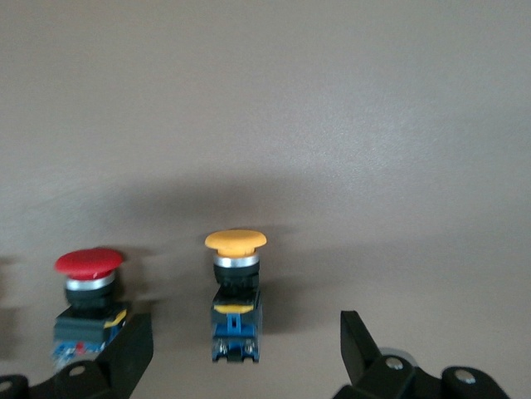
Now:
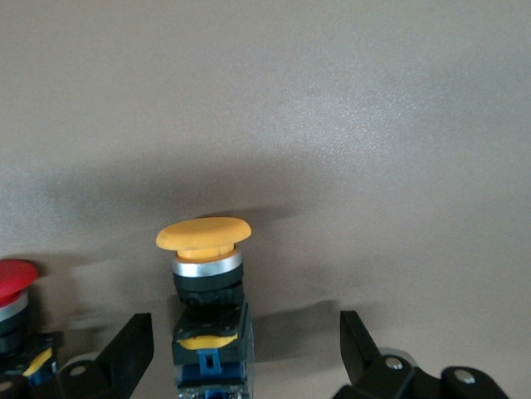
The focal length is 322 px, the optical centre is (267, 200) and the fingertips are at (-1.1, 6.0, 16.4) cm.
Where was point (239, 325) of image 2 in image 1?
[254, 301]
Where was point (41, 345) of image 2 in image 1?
[120, 308]
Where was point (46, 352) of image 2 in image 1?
[123, 312]
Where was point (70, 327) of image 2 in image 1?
[136, 299]
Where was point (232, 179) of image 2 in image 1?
[256, 204]
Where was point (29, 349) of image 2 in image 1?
[113, 309]
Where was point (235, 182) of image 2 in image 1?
[259, 203]
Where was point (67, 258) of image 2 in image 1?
[140, 250]
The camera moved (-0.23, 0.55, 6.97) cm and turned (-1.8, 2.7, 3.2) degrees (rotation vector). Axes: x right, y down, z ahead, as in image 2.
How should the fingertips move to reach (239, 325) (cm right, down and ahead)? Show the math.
In image 1: (254, 301)
Lens distortion: small
Corrected for the turn = (254, 301) rotated by (1.8, -2.7, -3.2) degrees = (244, 291)
Parallax in y = 291 - 325 = -34 px
Pixels from centre = 291 - 200 = 91 px
Depth = (focal length · move down - pixels from centre · move ahead) / parallax = (322 · 0.55 - 91 · 6.97) / (-34) = (177.1 - 634.27) / (-34) = -457.17 / (-34) = 13.4 cm
Right of the camera = (x - centre x) · depth / focal length = (239 - 267) · 13.4 / 322 = -1.2 cm
Down from the camera = (y - centre y) · depth / focal length = (325 - 200) · 13.4 / 322 = 5.2 cm
From the fingertips = (right, down, depth) - fingertips = (-1.2, 5.2, 13.4) - (-1.1, 6.0, 16.4) = (-0.1, -0.8, -3.0) cm
Between the fingers? maybe
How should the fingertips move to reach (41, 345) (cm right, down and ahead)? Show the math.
In image 1: (120, 308)
Lens distortion: small
Corrected for the turn = (120, 308) rotated by (1.8, -2.7, -3.2) degrees = (109, 308)
Parallax in x = 109 - 41 = 68 px
Pixels from centre = 109 - 267 = -158 px
Depth = (focal length · move right - pixels from centre · move ahead) / parallax = (322 · (-0.23) - (-158) · 6.97) / 68 = (-74.06 - (-1101.26)) / 68 = 1027.2 / 68 = 15.1 cm
Right of the camera = (x - centre x) · depth / focal length = (41 - 267) · 15.1 / 322 = -10.6 cm
Down from the camera = (y - centre y) · depth / focal length = (345 - 200) · 15.1 / 322 = 6.8 cm
From the fingertips = (right, down, depth) - fingertips = (-10.6, 6.8, 15.1) - (-1.1, 6.0, 16.4) = (-9.5, 0.8, -1.3) cm
Between the fingers? no
